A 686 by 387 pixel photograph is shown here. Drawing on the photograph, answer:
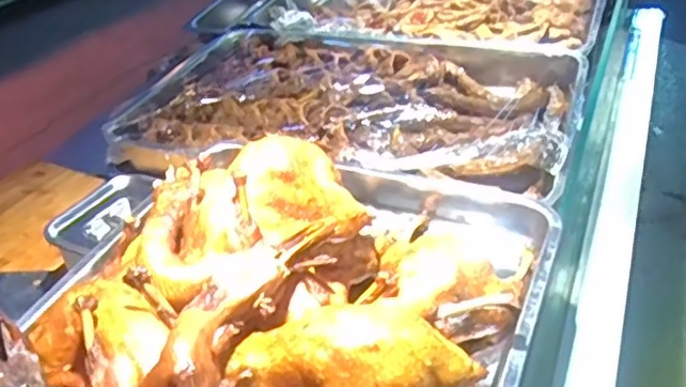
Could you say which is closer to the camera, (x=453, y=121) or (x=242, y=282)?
(x=242, y=282)

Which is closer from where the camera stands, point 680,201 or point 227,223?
point 227,223

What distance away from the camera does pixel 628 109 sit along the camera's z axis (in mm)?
1077

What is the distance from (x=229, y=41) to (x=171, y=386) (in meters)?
0.903

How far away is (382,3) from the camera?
4.647 ft

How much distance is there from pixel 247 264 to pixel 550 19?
0.942 m

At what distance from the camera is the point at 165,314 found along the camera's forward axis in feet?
1.438

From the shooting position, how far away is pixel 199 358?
15.20 inches

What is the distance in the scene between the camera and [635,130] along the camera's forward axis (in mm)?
1057

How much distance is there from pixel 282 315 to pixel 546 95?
544 mm

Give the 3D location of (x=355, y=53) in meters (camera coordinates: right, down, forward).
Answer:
(0.019, -0.220, 1.080)

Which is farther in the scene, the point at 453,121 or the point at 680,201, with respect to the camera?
the point at 680,201

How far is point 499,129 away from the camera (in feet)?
2.752

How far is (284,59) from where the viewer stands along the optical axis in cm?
111.9

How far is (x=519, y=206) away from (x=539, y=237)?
0.036 metres

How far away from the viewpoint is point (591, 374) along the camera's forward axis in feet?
2.238

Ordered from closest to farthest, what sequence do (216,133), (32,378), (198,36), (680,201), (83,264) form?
(32,378)
(83,264)
(216,133)
(198,36)
(680,201)

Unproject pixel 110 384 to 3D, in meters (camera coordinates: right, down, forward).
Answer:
(-0.138, 0.113, 0.406)

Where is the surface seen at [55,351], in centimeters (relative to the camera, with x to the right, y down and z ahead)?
(-19.4, 10.6, 46.0)

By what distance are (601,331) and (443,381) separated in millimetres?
378

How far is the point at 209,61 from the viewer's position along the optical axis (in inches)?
44.45

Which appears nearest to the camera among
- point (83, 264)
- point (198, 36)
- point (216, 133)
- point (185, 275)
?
point (185, 275)

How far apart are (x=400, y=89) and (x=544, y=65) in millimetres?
230
